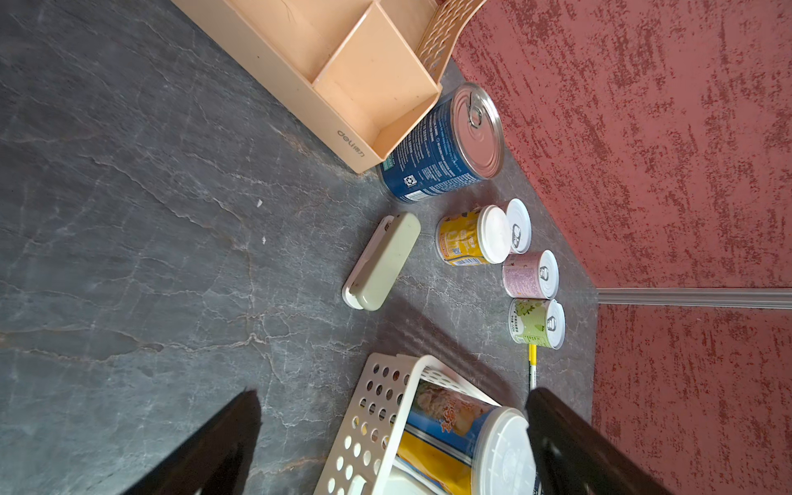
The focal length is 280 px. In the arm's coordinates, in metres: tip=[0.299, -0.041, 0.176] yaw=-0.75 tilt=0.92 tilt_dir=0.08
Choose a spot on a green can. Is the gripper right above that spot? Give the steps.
Green can: pixel (537, 322)
Going straight down, the gripper lands at: (253, 340)
Offset right in the picture ≈ 0.405 m
Offset up in the picture ≈ -0.012 m (as if seen from straight overhead; perspective puts the point's pixel above the landing spot)
Picture right, in the arm's axes = (cos(yaw), sin(yaw)) = (cos(-0.75), sin(-0.75)) = (0.732, -0.682)
Picture up, in the arm's axes = (-sin(yaw), cos(yaw)) = (0.682, 0.732)
Move = offset right × picture right + offset up × picture up = 0.405 × (0.732, -0.682) + (-0.012) × (0.682, 0.732) = (0.288, -0.285) m
New position = tip + move = (0.299, -0.041) + (0.288, -0.285) = (0.587, -0.326) m
Length of the move = √(0.288² + (-0.285)²) = 0.405 m
Lined up (within 0.02 m)? 0.405 ≥ 0.02, so no
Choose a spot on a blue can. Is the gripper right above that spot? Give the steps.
Blue can: pixel (449, 153)
Going straight down, the gripper lands at: (253, 340)
Offset right in the picture ≈ 0.126 m
Offset up in the picture ≈ 0.148 m
Picture right, in the arm's axes = (cos(yaw), sin(yaw)) = (cos(-0.75), sin(-0.75)) = (0.732, -0.682)
Picture up, in the arm's axes = (-sin(yaw), cos(yaw)) = (0.682, 0.732)
Move = offset right × picture right + offset up × picture up = 0.126 × (0.732, -0.682) + 0.148 × (0.682, 0.732) = (0.193, 0.022) m
New position = tip + move = (0.299, -0.041) + (0.193, 0.022) = (0.492, -0.019) m
Length of the move = √(0.193² + 0.022²) = 0.194 m
Lined up (within 0.02 m)? 0.194 ≥ 0.02, so no
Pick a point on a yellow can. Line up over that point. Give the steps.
Yellow can: pixel (474, 236)
Going straight down, the gripper lands at: (253, 340)
Offset right in the picture ≈ 0.217 m
Offset up in the picture ≈ 0.094 m
Picture right, in the arm's axes = (cos(yaw), sin(yaw)) = (cos(-0.75), sin(-0.75)) = (0.732, -0.682)
Picture up, in the arm's axes = (-sin(yaw), cos(yaw)) = (0.682, 0.732)
Move = offset right × picture right + offset up × picture up = 0.217 × (0.732, -0.682) + 0.094 × (0.682, 0.732) = (0.223, -0.079) m
New position = tip + move = (0.299, -0.041) + (0.223, -0.079) = (0.522, -0.120) m
Length of the move = √(0.223² + (-0.079)²) = 0.237 m
Lined up before the move (within 0.02 m)? 0.237 ≥ 0.02, so no
